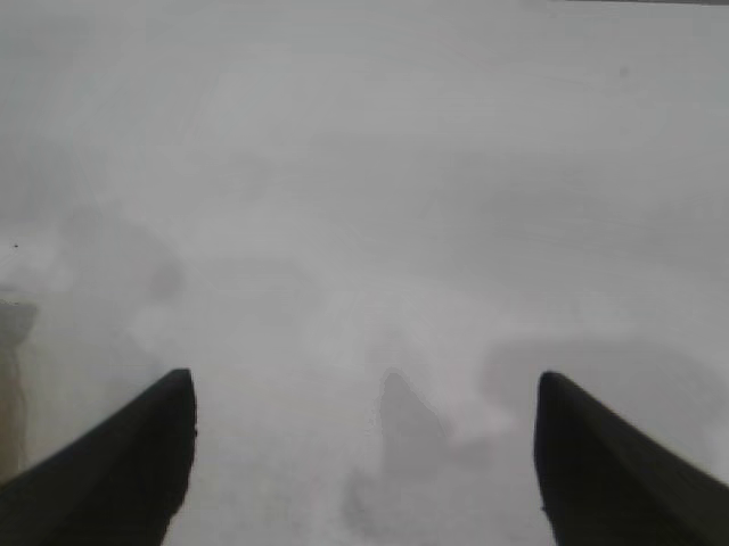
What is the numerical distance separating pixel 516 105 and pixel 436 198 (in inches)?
2.21

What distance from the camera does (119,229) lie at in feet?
1.084

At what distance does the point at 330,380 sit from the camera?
25.6 centimetres

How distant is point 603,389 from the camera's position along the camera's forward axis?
0.714 feet

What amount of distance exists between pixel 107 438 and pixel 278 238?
0.668 feet

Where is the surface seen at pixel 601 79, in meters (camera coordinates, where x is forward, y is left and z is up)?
(0.258, -0.102, 0.080)

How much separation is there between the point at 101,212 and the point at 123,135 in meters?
0.050

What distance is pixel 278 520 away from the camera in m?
0.244

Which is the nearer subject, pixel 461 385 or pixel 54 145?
pixel 461 385

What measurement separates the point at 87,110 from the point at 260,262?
0.179 meters

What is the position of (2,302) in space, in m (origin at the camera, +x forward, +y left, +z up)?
(0.341, 0.211, -0.024)

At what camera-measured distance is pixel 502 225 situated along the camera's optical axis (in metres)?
0.252

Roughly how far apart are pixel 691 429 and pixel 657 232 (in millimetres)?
74

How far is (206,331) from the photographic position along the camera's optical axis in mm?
287

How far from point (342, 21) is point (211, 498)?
0.823 feet

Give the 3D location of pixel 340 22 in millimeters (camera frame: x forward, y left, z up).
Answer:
(323, 15, 131)

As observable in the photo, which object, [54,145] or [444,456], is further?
[54,145]

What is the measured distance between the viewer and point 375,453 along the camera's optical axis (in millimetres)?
239

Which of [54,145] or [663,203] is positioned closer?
[663,203]

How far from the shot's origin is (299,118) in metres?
0.312

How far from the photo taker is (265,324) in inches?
10.89
